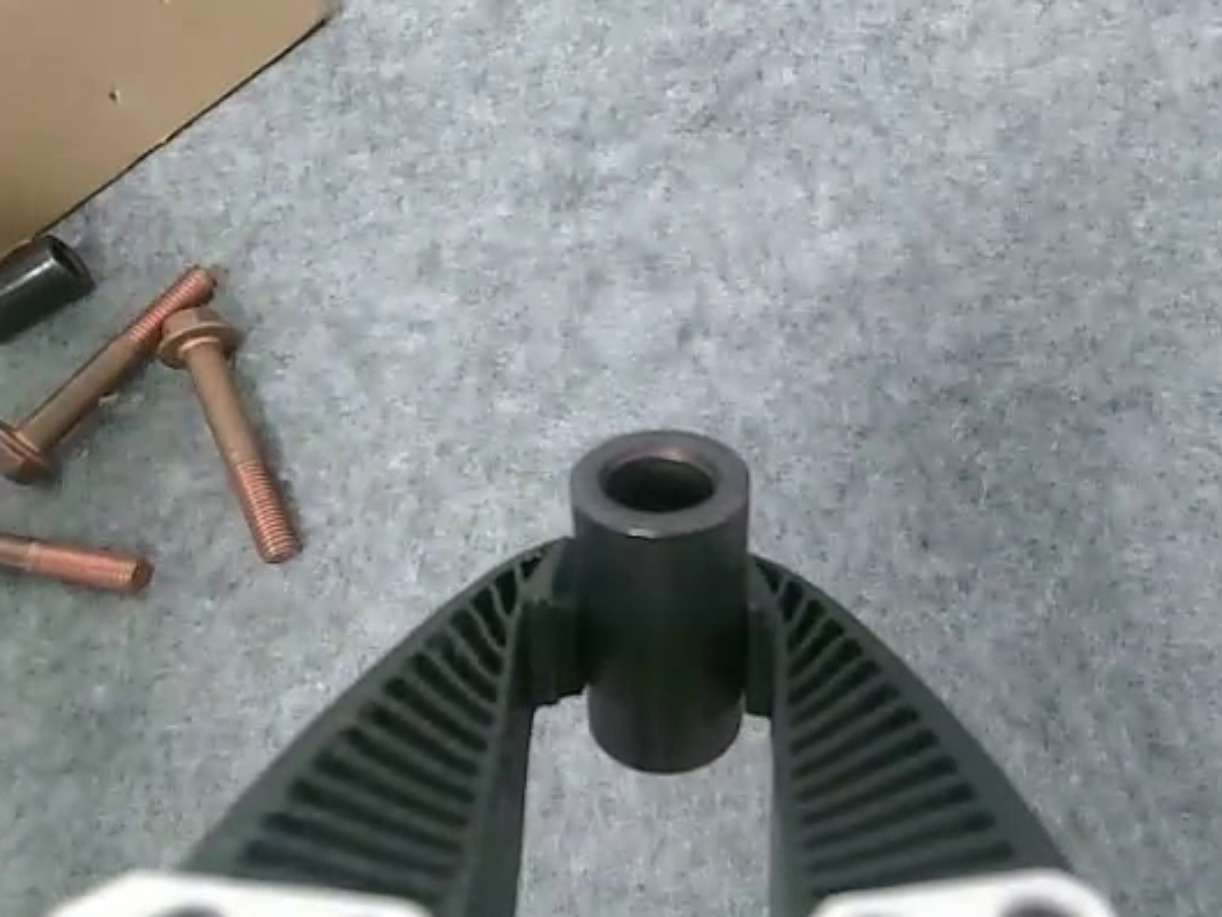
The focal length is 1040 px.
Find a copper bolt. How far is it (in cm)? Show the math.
Location: (199, 338)
Edges: (182, 312), (297, 536)
Apparent size = sqrt((297 - 182)**2 + (536 - 312)**2) = 252 px
Real size ~ 6.9 cm
Depth = focal length * real size / apparent size = 1040 * 6.9 / 252 = 28.5 cm
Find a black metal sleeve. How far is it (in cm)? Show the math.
Location: (40, 278)
Edges: (1, 262), (36, 322)
Apparent size = sqrt((36 - 1)**2 + (322 - 262)**2) = 69 px
Real size ~ 1.9 cm
Depth = focal length * real size / apparent size = 1040 * 1.9 / 69 = 28.6 cm
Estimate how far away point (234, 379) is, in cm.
29.1
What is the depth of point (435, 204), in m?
0.303
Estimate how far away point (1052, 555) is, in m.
0.241
